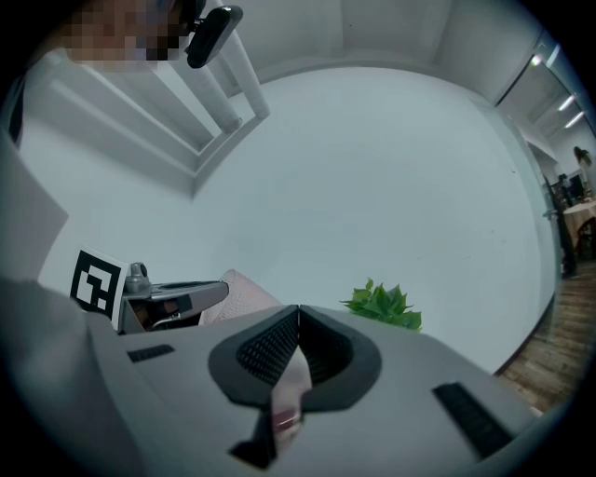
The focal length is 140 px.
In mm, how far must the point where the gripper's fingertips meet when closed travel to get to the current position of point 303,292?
405

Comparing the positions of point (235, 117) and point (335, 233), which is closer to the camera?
point (335, 233)

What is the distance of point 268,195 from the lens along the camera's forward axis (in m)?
0.565

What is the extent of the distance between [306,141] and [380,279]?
660mm

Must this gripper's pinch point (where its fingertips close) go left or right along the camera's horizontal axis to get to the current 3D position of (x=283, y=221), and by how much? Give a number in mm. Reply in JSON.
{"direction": "left", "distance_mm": 51}

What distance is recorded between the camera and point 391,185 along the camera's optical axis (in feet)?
1.560

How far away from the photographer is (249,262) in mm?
541

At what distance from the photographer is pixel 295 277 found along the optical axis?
49.8 centimetres

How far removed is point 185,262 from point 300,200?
0.622 m

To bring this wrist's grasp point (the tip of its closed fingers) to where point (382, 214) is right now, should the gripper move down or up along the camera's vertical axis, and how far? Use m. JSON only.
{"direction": "up", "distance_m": 0.140}

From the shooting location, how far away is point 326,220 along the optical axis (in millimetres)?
506

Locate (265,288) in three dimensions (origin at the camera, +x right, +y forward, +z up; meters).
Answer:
(-0.125, 0.514, -0.194)

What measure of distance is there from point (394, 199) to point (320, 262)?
1.222 feet

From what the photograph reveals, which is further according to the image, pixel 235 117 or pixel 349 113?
pixel 235 117

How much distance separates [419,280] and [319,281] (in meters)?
0.374

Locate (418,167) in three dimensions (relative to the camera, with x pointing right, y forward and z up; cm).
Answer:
(52.5, 46.1, 31.0)

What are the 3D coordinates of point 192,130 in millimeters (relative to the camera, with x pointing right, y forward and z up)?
(-642, 598, 649)

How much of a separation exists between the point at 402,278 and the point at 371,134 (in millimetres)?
634

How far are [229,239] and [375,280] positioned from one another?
0.601 meters

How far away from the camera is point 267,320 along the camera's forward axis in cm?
8.0

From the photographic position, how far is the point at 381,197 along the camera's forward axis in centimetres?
47.8

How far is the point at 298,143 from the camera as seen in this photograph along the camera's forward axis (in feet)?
1.896

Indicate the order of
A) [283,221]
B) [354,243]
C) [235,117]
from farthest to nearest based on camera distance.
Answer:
[235,117]
[283,221]
[354,243]

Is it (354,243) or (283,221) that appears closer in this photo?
(354,243)

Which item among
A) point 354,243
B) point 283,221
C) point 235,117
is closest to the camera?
point 354,243

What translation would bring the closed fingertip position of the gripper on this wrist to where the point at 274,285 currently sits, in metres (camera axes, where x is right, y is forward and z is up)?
(-0.085, 0.403, -0.127)

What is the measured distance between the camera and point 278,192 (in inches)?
21.96
